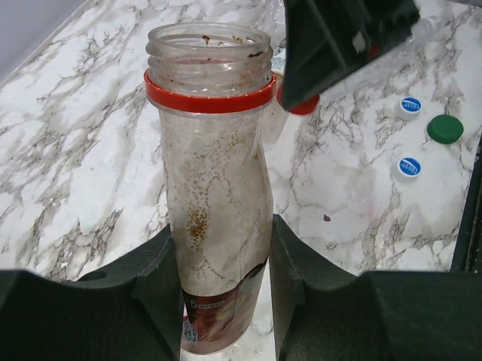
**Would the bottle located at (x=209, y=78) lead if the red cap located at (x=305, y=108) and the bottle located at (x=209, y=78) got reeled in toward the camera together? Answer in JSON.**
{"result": "yes"}

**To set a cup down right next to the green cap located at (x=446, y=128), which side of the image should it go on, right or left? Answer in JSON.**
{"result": "right"}

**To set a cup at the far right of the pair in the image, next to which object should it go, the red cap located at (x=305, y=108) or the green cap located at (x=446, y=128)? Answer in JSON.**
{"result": "the green cap"}

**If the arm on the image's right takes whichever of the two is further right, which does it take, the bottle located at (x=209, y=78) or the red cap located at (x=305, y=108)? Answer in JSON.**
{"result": "the red cap"}

